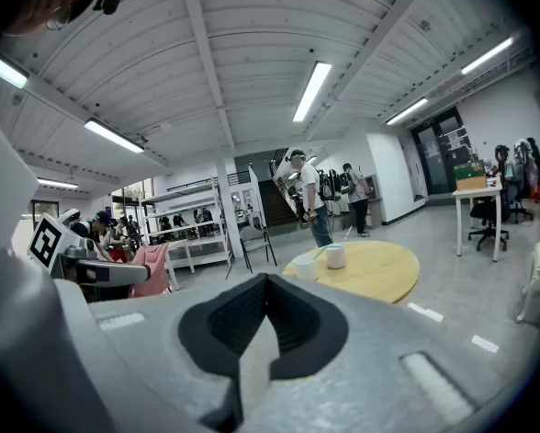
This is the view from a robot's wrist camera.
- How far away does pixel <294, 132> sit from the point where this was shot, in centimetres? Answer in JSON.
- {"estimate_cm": 343.3}
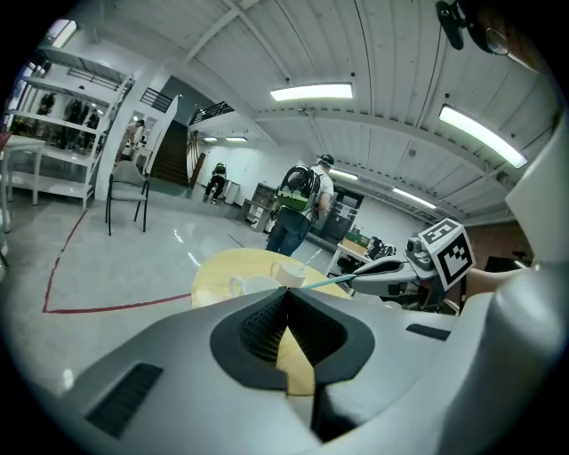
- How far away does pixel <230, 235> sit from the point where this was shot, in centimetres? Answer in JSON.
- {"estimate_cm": 266.8}
